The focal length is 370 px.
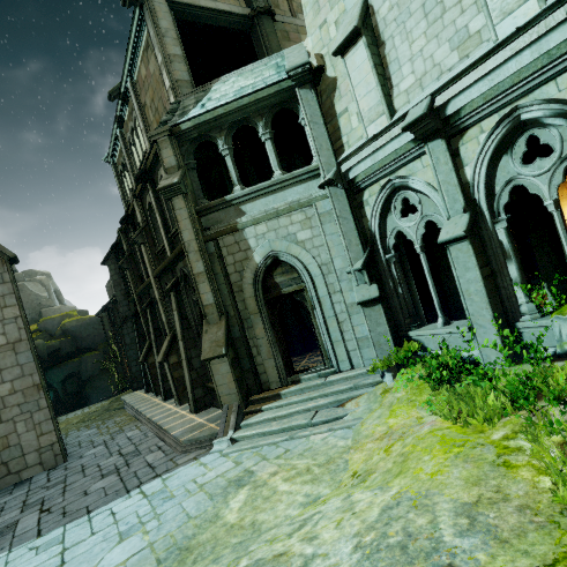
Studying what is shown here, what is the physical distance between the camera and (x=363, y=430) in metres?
7.84

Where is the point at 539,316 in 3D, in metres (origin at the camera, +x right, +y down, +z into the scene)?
(5.20, 0.68, 7.03)

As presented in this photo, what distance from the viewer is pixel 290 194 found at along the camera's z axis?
36.7 ft

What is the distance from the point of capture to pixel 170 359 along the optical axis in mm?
15715

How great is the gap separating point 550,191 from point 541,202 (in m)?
2.96

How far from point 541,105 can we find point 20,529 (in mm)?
13974

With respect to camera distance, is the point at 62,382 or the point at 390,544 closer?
the point at 390,544

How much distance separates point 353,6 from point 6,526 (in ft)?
49.8

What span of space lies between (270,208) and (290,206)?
609 millimetres

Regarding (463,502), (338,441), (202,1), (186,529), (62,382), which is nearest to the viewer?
(463,502)

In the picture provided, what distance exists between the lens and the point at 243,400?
11.0 m

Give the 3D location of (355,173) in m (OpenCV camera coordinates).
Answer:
(1.98, -2.97, 9.87)

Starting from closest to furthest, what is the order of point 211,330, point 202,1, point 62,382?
point 211,330 < point 202,1 < point 62,382

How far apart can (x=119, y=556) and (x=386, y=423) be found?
523 centimetres

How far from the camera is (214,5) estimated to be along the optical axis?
1431cm

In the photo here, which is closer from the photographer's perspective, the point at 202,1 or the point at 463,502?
the point at 463,502

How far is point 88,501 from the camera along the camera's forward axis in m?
9.34

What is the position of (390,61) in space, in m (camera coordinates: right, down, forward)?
(2.54, -5.18, 8.43)

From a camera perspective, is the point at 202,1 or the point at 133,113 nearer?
the point at 202,1

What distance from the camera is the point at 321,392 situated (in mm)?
10073

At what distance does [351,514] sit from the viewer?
14.5 feet

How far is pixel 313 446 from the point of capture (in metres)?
8.12

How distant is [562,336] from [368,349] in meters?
4.97
